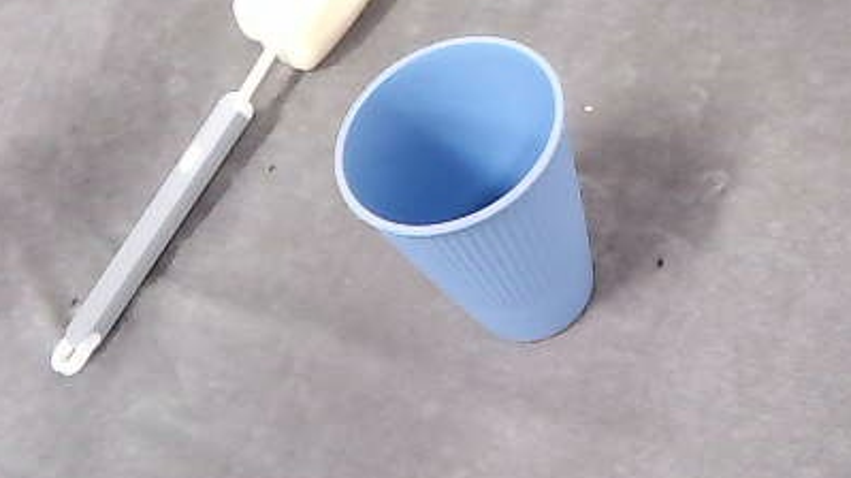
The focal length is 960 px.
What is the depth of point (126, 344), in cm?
47.2
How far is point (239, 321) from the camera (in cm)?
45.8
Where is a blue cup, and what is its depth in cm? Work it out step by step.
Position in the image: (453, 163)
Endpoints: (433, 45), (484, 324)
Apparent span = sqrt((484 - 433)^2 + (324 - 45)^2) = 284 px
True span ≈ 10.9 cm
Distance from the camera = focal length * true span / apparent span = 960 * 10.9 / 284 = 36.8 cm
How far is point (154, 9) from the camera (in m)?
0.579
